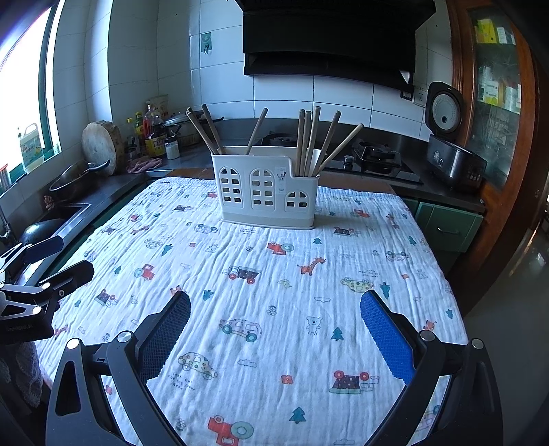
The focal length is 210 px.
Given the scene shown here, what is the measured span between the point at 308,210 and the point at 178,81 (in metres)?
1.259

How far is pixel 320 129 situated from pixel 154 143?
86.7cm

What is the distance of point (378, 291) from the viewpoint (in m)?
0.278

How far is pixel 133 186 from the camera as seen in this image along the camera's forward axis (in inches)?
29.11

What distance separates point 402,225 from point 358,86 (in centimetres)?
89.8

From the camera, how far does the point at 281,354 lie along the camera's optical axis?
213 mm

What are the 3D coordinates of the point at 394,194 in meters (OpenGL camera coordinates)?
(0.361, 0.118, -0.552)

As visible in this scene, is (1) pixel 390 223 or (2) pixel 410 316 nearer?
(2) pixel 410 316

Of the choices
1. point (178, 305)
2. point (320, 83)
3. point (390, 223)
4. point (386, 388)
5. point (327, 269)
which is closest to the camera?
point (178, 305)

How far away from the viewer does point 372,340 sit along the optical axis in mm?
218

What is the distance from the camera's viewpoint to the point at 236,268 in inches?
12.63

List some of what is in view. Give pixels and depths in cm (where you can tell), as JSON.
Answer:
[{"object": "rice cooker", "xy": [450, 161]}, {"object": "round cutting board", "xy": [101, 144], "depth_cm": 66.9}, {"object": "gas hob", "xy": [374, 156], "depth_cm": 81.2}, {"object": "white utensil holder", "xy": [266, 192], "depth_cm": 37.0}]

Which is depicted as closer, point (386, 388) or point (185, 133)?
point (386, 388)

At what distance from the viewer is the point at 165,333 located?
0.072 m

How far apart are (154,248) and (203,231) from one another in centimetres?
10.4

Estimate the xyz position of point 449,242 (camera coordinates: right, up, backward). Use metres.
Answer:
(0.772, -0.040, -0.689)

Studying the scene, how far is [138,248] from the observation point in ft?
1.181

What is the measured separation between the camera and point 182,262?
332 millimetres
